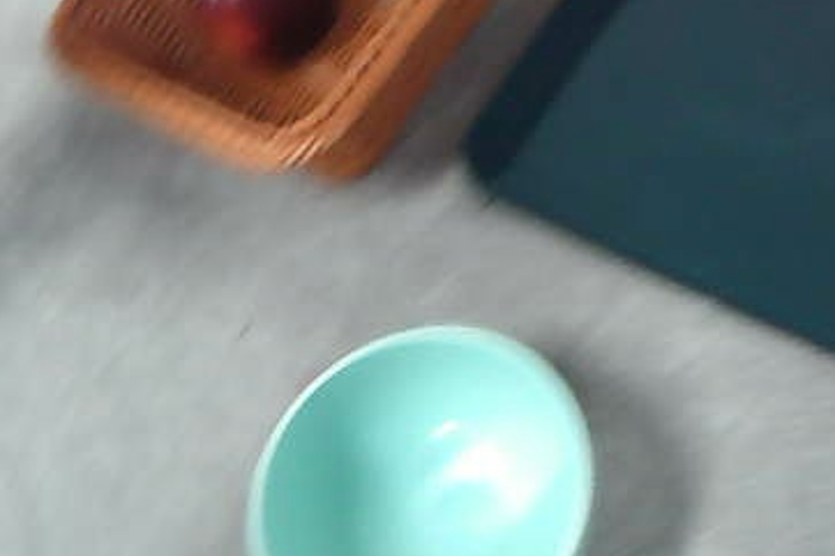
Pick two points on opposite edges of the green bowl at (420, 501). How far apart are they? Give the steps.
True size ≈ 12.7 cm
Edge pixels: (247, 528), (592, 467)
Size in pixels = sqrt((592 - 247)^2 + (528 - 467)^2) = 350 px
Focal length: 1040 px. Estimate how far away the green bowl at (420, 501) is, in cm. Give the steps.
Depth = focal length * true size / size in pixels = 1040 * 12.7 / 350 = 37.7 cm
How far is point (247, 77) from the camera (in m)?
0.519
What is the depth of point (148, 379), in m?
0.474
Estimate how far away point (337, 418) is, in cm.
39.1
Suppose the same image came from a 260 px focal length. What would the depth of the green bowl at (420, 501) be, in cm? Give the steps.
Depth = focal length * true size / size in pixels = 260 * 12.7 / 350 = 9.4 cm
